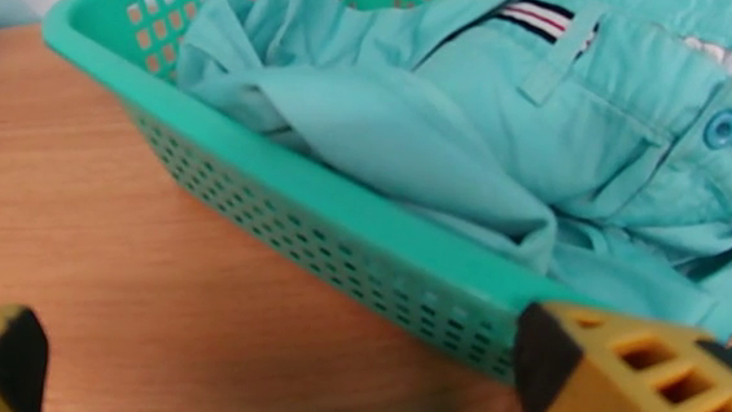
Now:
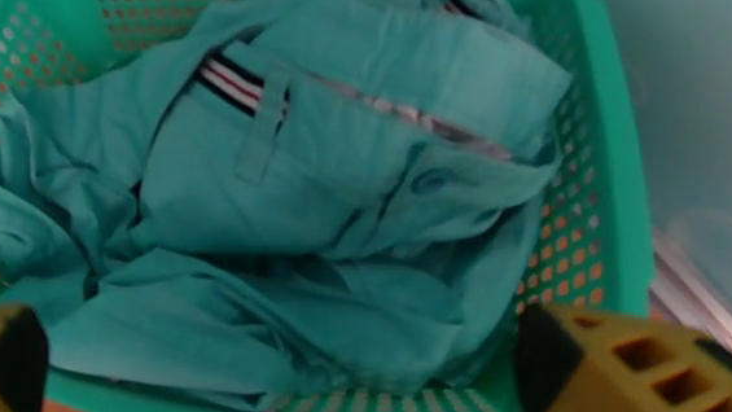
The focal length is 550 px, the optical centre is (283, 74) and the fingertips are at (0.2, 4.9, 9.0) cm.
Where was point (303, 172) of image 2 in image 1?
[593, 99]
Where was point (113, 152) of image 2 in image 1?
[364, 69]
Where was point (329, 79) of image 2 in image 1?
[643, 19]
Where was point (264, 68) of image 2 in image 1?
[578, 5]
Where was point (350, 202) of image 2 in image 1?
[639, 131]
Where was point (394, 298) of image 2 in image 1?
[641, 269]
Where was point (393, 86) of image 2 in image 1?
[704, 28]
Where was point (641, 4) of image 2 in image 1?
out of view
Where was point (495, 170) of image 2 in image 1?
out of view
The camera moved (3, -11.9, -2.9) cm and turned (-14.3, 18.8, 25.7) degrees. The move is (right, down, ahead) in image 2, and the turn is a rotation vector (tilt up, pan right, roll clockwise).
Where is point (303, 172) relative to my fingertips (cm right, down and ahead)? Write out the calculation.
Same point in image 1: (593, 99)
Lens distortion: small
Without the rotation = (593, 99) rotated by (14.3, -18.8, -25.7) degrees = (352, -122)
Disparity in y = -122 - 172 = -294 px
Pixels from centre = -122 - 74 = -196 px
Depth = (focal length * move down - pixels from centre * move ahead) / disparity = (550 * (-11.9) - (-196) * (-2.9)) / (-294) = (-6545 - 568.4) / (-294) = -7113.4 / (-294) = 24.2 cm
Right of the camera = (x - centre x) * depth / focal length = (303 - 283) * 24.2 / 550 = 0.9 cm
Down from the camera = (y - centre y) * depth / focal length = (172 - 74) * 24.2 / 550 = 4.3 cm
From the fingertips = (right, down, depth) - fingertips = (0.9, 4.3, 24.2) - (0.2, 4.9, 9.0) = (0.7, -0.6, 15.2) cm
Is that point where the fingertips would close? no
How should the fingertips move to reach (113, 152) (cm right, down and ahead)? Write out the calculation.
Same point in image 1: (364, 69)
Lens distortion: small
Without the rotation = (364, 69) rotated by (14.3, -18.8, -25.7) degrees = (144, -64)
Disparity in y = -64 - 152 = -216 px
Pixels from centre = -64 - 74 = -138 px
Depth = (focal length * move down - pixels from centre * move ahead) / disparity = (550 * (-11.9) - (-138) * (-2.9)) / (-216) = (-6545 - 400.2) / (-216) = -6945.2 / (-216) = 32.2 cm
Right of the camera ≈ -10.4 cm
Down from the camera ≈ 4.7 cm
From the fingertips = (right, down, depth) - fingertips = (-10.4, 4.7, 32.2) - (0.2, 4.9, 9.0) = (-10.6, -0.2, 23.2) cm
Is that point where the fingertips would close? no
